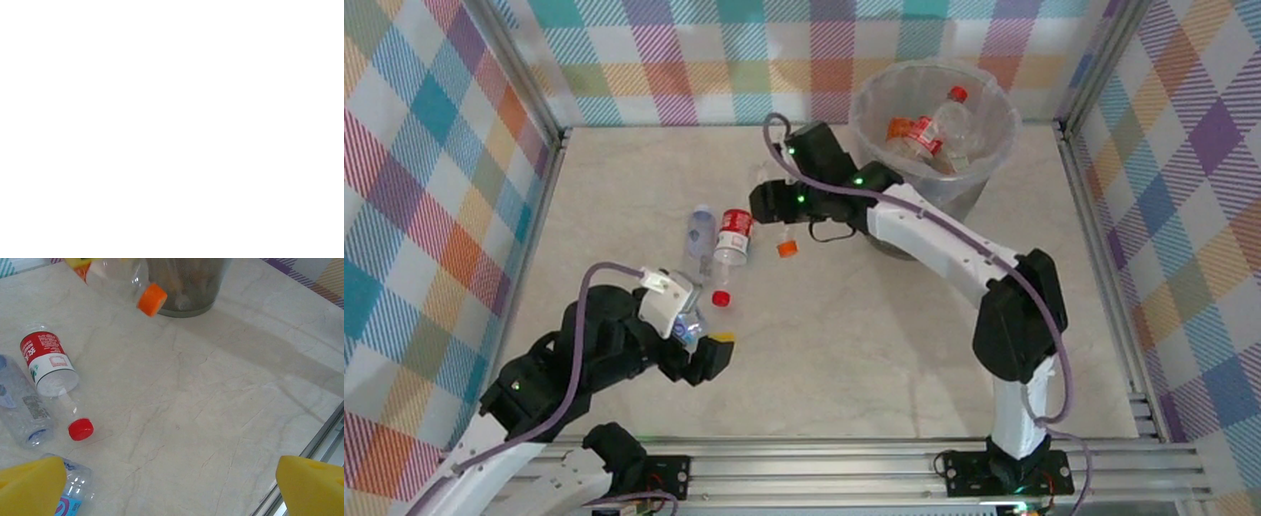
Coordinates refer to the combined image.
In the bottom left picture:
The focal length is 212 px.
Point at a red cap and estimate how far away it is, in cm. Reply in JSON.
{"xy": [81, 429], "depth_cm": 28.8}
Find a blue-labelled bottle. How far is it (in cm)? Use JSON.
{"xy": [70, 497], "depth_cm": 23.3}
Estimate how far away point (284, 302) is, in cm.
56.2
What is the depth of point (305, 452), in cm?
35.1
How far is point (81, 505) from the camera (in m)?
0.279
